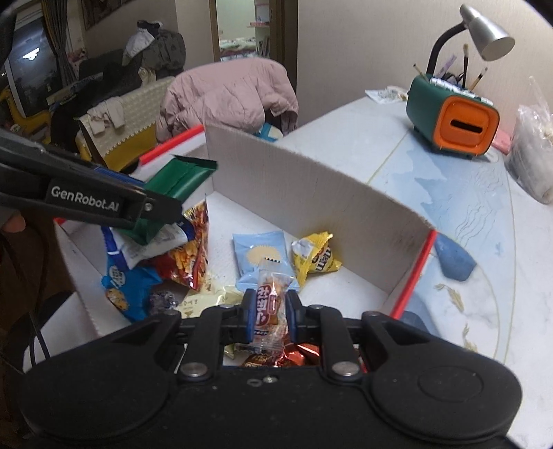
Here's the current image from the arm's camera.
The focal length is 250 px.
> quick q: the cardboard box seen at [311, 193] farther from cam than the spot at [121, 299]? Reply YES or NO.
YES
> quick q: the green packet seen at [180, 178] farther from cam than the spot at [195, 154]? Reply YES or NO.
NO
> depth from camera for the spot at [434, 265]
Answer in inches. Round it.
around 11 inches
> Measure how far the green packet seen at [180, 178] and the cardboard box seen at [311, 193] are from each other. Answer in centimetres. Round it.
around 12 centimetres
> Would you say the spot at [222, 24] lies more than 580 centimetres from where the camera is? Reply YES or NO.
NO
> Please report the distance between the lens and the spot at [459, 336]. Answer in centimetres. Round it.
around 21 centimetres
